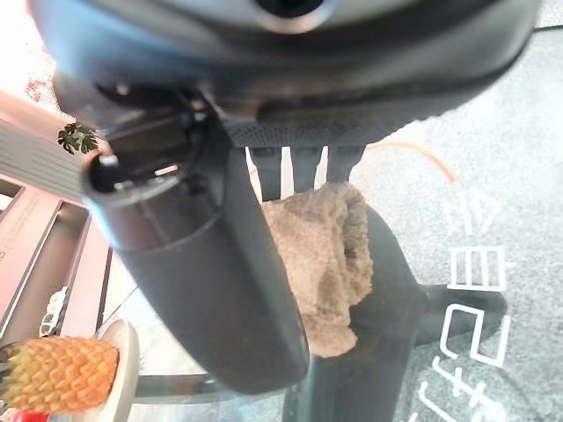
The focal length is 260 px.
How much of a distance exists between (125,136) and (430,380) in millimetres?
155

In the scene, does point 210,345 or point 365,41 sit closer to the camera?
point 365,41

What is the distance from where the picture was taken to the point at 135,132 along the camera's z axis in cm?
5.2

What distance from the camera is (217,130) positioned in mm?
59

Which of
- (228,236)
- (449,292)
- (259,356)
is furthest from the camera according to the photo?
(449,292)

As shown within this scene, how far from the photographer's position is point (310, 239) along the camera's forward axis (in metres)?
0.108

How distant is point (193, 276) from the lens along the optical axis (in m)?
0.062

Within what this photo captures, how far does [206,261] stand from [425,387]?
0.129 metres

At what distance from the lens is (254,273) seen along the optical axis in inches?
2.67

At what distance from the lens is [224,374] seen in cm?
8.5

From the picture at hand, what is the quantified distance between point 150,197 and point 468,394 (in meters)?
0.146

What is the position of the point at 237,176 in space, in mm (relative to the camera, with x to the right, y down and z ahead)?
(-11, -11, 64)

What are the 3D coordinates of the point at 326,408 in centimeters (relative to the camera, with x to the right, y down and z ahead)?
(2.6, 10.7, 14.9)

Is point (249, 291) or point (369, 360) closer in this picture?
point (249, 291)

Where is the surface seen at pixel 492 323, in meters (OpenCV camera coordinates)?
(0.091, 0.045, 0.114)

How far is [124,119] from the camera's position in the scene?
2.02 inches

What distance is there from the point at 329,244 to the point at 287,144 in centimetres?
5.1

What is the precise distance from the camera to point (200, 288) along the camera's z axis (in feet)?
0.211

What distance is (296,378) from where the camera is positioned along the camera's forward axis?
9.6 cm

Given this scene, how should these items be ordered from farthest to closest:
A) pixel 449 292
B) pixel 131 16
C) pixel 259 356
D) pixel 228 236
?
pixel 449 292 > pixel 259 356 > pixel 228 236 > pixel 131 16

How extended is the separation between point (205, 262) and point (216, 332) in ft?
0.084

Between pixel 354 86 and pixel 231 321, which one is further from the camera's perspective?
pixel 231 321

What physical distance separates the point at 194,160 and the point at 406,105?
0.147 feet
